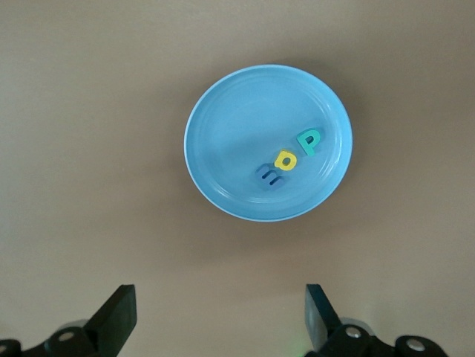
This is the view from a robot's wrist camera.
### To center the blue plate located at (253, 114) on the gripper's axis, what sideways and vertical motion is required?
2.6 cm right, 12.5 cm up

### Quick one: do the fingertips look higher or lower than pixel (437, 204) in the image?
lower

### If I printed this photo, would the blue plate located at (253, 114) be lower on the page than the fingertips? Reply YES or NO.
NO

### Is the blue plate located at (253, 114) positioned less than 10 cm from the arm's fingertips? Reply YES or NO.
NO

